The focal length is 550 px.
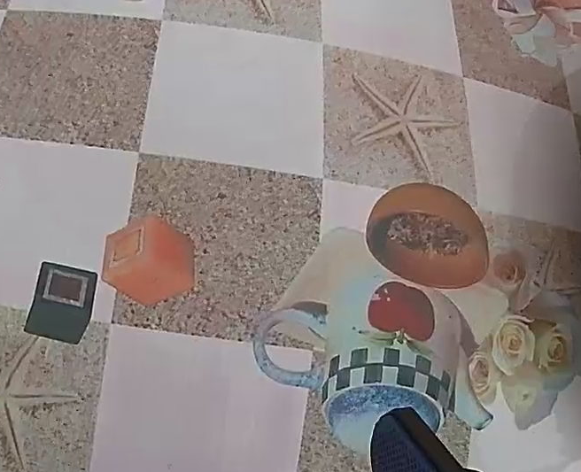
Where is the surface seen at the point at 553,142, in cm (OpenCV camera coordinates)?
(12.6, -4.3, 23.3)

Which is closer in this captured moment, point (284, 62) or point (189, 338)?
point (189, 338)

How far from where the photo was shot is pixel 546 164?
8.98 inches

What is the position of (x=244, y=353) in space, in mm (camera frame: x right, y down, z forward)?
(-14, 38, 173)

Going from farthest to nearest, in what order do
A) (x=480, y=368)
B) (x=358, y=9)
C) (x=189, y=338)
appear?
(x=358, y=9)
(x=480, y=368)
(x=189, y=338)

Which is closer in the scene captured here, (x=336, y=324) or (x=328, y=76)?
(x=336, y=324)

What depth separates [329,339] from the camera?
0.595 feet

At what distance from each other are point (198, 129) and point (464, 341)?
0.408 feet

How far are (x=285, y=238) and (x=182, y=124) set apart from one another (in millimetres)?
55

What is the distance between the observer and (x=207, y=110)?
196 mm

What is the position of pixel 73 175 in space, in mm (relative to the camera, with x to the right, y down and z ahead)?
(-74, -21, 177)

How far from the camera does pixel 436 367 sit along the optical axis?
0.188 metres

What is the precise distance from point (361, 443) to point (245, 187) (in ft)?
0.317

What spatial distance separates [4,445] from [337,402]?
110 mm

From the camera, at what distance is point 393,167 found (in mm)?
207

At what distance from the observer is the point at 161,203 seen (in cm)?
18.2

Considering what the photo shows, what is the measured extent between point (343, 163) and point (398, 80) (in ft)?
0.164

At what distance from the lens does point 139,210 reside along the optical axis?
0.587 ft

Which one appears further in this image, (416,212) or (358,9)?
(358,9)

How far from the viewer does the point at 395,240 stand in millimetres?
199

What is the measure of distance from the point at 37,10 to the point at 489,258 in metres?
0.207

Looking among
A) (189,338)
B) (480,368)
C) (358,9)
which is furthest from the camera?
(358,9)

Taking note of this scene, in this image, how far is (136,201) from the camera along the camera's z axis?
7.07 inches
